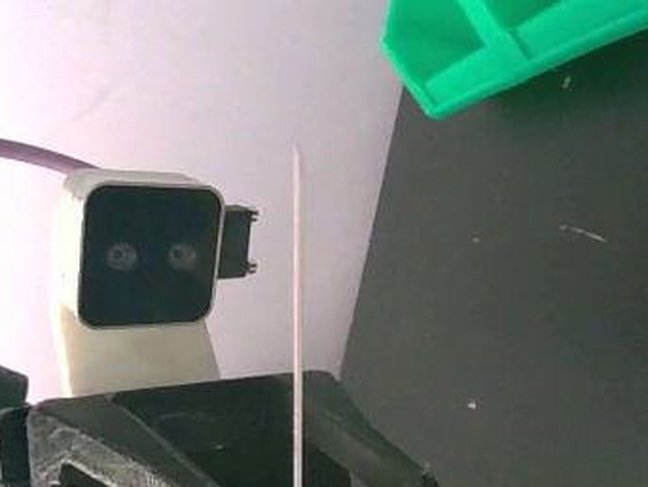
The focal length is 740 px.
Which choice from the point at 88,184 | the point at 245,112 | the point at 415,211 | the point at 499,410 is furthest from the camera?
the point at 245,112

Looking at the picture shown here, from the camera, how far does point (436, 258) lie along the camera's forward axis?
55.8 centimetres

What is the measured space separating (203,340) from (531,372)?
0.243 meters

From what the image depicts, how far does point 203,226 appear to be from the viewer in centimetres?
21.5

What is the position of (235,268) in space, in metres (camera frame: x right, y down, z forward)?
(-0.027, 0.008, 0.229)

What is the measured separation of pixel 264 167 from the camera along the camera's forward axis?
0.737m

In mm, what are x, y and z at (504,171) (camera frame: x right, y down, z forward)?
(116, -46, 492)

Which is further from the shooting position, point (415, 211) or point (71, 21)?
point (71, 21)

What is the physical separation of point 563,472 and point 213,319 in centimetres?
42.5

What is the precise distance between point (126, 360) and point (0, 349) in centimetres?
51.0

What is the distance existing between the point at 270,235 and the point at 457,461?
34.1cm

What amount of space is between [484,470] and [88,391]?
29.1cm

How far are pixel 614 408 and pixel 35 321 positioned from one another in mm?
517

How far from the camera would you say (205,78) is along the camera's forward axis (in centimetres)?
71.9

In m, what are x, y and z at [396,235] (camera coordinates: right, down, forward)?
(0.061, -0.006, 0.642)

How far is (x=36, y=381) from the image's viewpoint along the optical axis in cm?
66.8

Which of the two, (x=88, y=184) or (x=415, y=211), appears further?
(x=415, y=211)

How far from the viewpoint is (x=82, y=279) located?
19.6 centimetres

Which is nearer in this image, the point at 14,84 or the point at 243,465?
the point at 243,465

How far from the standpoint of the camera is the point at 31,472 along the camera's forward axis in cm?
18.0

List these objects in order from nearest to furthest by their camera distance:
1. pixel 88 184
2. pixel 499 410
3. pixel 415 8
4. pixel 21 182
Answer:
pixel 88 184, pixel 499 410, pixel 415 8, pixel 21 182

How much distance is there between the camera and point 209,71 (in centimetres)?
72.0

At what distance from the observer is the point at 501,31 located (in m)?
0.426
